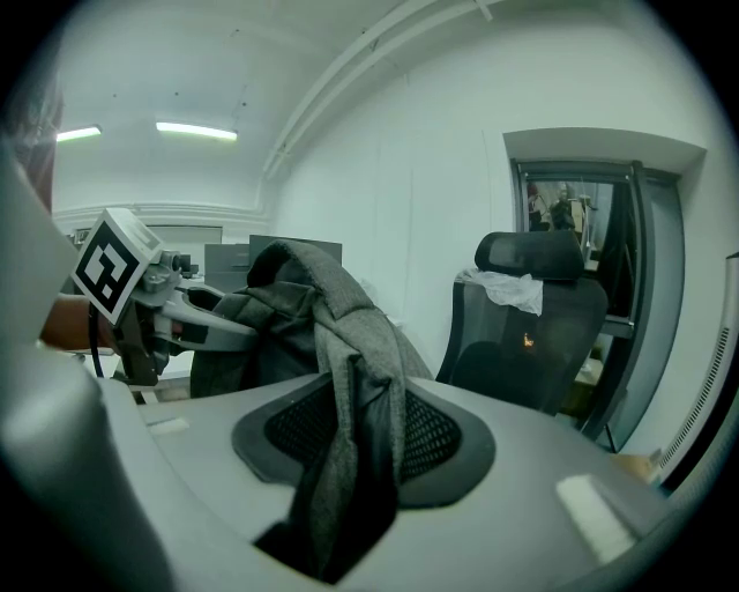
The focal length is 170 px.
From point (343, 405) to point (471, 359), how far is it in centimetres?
62.4

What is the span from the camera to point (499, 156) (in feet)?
1.870

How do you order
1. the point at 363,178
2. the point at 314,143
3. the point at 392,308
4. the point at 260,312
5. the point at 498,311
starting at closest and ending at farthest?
the point at 260,312 → the point at 498,311 → the point at 392,308 → the point at 363,178 → the point at 314,143

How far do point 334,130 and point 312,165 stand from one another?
1.861 feet

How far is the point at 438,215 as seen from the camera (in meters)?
0.857

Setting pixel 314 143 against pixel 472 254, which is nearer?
pixel 472 254

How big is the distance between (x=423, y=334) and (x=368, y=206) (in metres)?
0.992

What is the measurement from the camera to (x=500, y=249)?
511 mm

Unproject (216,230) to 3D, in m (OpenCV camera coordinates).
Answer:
(-2.773, -1.118, 2.511)

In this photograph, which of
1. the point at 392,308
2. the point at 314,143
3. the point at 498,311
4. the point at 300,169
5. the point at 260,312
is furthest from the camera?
the point at 300,169

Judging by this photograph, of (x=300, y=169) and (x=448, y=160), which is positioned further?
(x=300, y=169)

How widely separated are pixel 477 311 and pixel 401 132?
126.1cm

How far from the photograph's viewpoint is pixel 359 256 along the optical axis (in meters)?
1.367

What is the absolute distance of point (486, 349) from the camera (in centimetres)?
50.8

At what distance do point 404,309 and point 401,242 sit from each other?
419mm

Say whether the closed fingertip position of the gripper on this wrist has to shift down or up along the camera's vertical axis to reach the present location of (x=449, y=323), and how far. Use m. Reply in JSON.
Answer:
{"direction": "down", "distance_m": 0.109}

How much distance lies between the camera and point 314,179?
6.346 feet

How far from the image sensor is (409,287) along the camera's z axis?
1.035 metres

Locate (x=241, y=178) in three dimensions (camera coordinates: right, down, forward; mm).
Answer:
(-2232, -2003, 2374)

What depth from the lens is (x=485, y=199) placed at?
662mm

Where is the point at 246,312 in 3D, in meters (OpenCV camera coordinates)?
(-0.114, 0.020, 0.145)

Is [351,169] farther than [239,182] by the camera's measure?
No

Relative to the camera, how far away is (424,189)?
0.899 meters

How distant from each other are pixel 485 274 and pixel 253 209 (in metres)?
3.668

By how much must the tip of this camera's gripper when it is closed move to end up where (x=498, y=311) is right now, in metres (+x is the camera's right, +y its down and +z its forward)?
(0.437, 0.013, 0.391)

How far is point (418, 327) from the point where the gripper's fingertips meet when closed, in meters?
0.953

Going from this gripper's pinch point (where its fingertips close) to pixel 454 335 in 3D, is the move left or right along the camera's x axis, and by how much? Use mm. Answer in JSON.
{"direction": "right", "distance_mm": 333}
